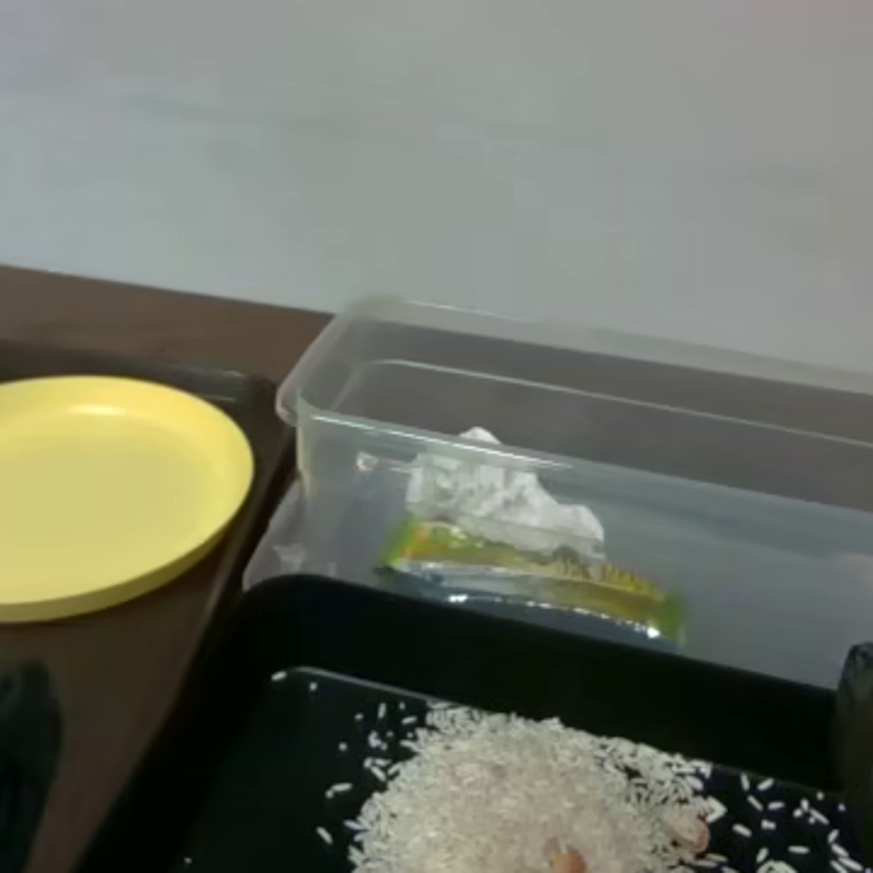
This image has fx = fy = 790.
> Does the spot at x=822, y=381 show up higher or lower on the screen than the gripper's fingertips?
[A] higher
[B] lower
[A] higher
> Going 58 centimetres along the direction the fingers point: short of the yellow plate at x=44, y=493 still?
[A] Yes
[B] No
[B] No
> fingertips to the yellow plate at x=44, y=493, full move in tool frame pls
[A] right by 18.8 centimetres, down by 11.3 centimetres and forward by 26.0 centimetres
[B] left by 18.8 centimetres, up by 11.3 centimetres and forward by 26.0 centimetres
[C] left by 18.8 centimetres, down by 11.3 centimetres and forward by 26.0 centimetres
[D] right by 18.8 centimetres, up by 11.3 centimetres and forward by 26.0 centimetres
[C] left by 18.8 centimetres, down by 11.3 centimetres and forward by 26.0 centimetres
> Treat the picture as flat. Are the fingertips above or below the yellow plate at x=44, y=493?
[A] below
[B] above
[A] below
